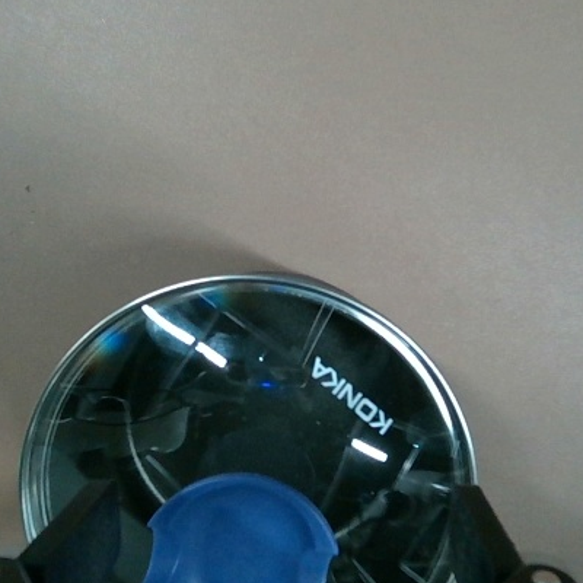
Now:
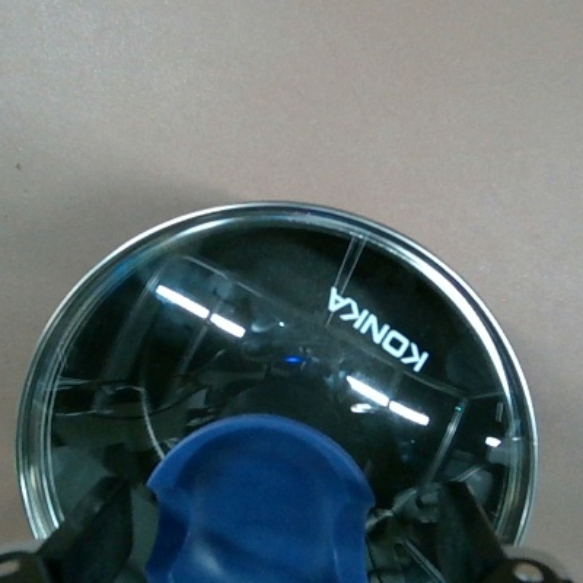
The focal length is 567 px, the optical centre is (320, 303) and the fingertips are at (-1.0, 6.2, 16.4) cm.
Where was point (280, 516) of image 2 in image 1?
[256, 558]
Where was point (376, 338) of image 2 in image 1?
[350, 404]
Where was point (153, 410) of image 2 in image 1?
[135, 419]
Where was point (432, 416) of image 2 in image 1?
[390, 453]
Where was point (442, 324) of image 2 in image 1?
[407, 390]
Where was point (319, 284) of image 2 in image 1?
[301, 325]
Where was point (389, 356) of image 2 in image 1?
[359, 418]
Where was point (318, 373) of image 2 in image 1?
[289, 401]
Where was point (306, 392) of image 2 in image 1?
[279, 421]
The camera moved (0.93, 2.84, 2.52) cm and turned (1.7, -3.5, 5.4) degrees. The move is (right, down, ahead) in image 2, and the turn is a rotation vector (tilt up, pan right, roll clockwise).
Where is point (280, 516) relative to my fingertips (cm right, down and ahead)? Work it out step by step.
In image 1: (256, 558)
Lens distortion: small
Without the rotation = (256, 558) rotated by (-1.7, 3.5, -5.4) degrees = (315, 581)
Shift in y = 581 - 516 = 65 px
Pixels from centre = 581 - 303 = 278 px
Depth = (focal length · move down - pixels from centre · move ahead) / shift = (567 · 2.84 - 278 · 2.52) / 65 = (1610.28 - 700.56) / 65 = 909.72 / 65 = 14.0 cm
Right of the camera = (x - centre x) · depth / focal length = (280 - 320) · 14.0 / 567 = -1.0 cm
Down from the camera = (y - centre y) · depth / focal length = (516 - 303) · 14.0 / 567 = 5.3 cm
Offset = (right, down, depth) - fingertips = (-1.0, 5.3, 14.0) - (-1.0, 6.2, 16.4) = (0.0, -0.9, -2.4) cm
Between the fingers? maybe
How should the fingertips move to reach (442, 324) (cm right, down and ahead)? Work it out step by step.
In image 1: (407, 390)
Lens distortion: small
Without the rotation = (407, 390) rotated by (-1.7, 3.5, -5.4) degrees = (452, 398)
Shift in y = 398 - 324 = 74 px
Pixels from centre = 398 - 303 = 95 px
Depth = (focal length · move down - pixels from centre · move ahead) / shift = (567 · 2.84 - 95 · 2.52) / 74 = (1610.28 - 239.4) / 74 = 1370.88 / 74 = 18.5 cm
Right of the camera = (x - centre x) · depth / focal length = (442 - 320) · 18.5 / 567 = 4.0 cm
Down from the camera = (y - centre y) · depth / focal length = (324 - 303) · 18.5 / 567 = 0.7 cm
Offset = (right, down, depth) - fingertips = (4.0, 0.7, 18.5) - (-1.0, 6.2, 16.4) = (5.0, -5.5, 2.1) cm
Between the fingers? no
